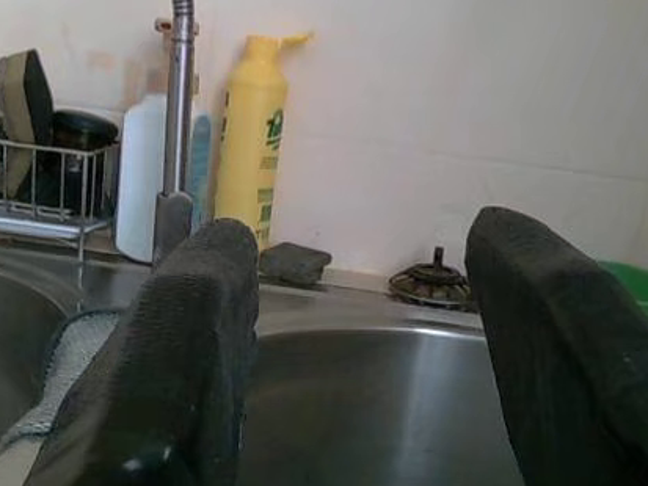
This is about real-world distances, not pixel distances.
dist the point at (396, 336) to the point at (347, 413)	63 millimetres
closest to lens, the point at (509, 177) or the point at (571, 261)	The point at (571, 261)
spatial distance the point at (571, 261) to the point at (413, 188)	475 millimetres
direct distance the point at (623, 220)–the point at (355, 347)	274 millimetres
